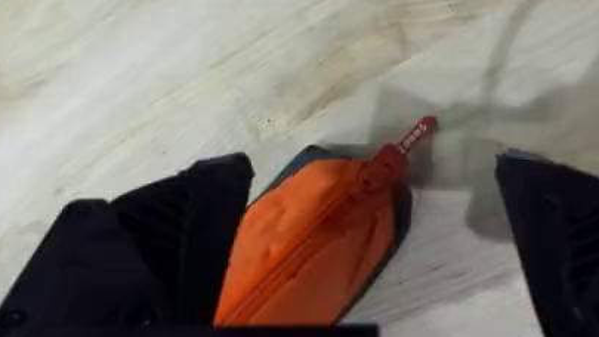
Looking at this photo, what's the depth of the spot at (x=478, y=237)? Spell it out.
Thirty centimetres
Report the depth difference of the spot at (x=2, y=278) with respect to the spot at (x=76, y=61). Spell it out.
Nine centimetres
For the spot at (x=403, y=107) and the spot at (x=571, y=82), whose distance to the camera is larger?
The spot at (x=403, y=107)
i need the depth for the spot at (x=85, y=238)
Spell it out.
Fourteen centimetres
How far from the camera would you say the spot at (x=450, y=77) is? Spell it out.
Twenty-nine centimetres
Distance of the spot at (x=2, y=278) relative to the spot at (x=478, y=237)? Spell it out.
Forty-three centimetres
